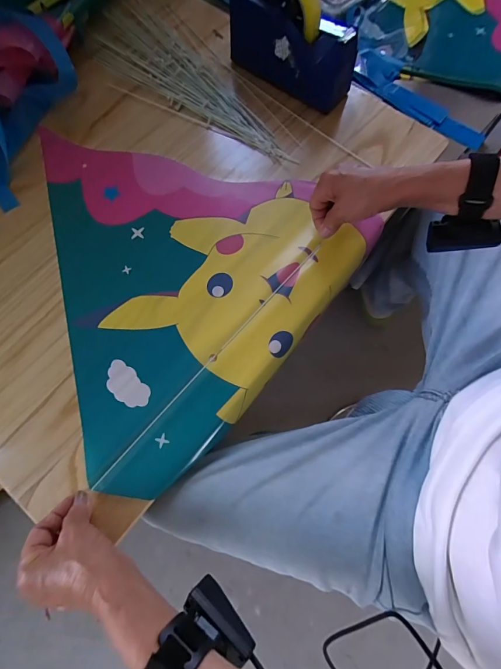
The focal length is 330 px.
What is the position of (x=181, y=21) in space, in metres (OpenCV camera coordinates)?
(-0.124, -0.566, 0.604)

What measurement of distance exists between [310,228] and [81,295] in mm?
334

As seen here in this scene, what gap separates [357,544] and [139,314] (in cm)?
37.4

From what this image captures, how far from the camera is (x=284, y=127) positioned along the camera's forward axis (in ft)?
1.748

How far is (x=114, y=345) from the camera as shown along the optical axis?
439 millimetres

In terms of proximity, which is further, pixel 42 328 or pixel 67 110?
pixel 67 110

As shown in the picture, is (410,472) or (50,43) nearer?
(410,472)

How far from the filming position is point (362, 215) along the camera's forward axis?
1.259ft

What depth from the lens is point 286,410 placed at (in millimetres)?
881

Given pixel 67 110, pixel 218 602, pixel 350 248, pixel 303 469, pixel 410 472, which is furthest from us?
pixel 67 110

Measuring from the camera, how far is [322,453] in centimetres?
42.0

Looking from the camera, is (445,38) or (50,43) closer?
(50,43)

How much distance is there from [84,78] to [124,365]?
484mm

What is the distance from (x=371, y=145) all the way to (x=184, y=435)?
1.648 feet

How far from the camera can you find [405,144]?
0.510 meters

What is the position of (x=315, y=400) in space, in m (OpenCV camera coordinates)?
(0.191, 0.197, 0.991)

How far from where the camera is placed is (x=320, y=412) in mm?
891

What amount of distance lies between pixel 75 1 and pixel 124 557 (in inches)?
32.71

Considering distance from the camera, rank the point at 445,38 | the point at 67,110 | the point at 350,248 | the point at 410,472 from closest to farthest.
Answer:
the point at 410,472
the point at 350,248
the point at 67,110
the point at 445,38

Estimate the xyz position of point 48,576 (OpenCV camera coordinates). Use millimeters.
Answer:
(-182, 217, 301)

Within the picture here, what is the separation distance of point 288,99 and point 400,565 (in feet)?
2.148

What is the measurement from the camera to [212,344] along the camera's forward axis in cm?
43.7

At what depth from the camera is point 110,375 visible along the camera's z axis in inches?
16.88
